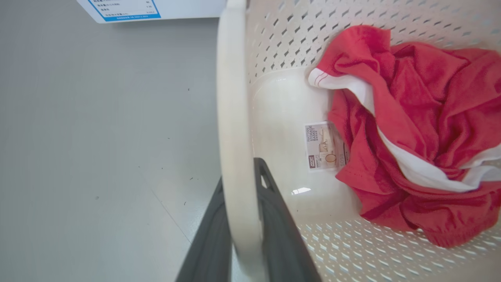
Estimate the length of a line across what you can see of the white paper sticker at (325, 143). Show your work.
Physical size ~ 5.9 cm
Edges: (323, 121), (329, 169)
Size in the image = sqrt((329 - 323)**2 + (169 - 121)**2) = 48 px
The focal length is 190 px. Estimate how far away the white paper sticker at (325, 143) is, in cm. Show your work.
Distance = focal length * physical size / size in the image = 190 * 5.9 / 48 = 23.4 cm
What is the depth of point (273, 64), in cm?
20.9
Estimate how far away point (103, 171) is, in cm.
21.3
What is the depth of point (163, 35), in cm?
22.7
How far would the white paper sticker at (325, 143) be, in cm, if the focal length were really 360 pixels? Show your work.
Distance = focal length * physical size / size in the image = 360 * 5.9 / 48 = 44.2 cm
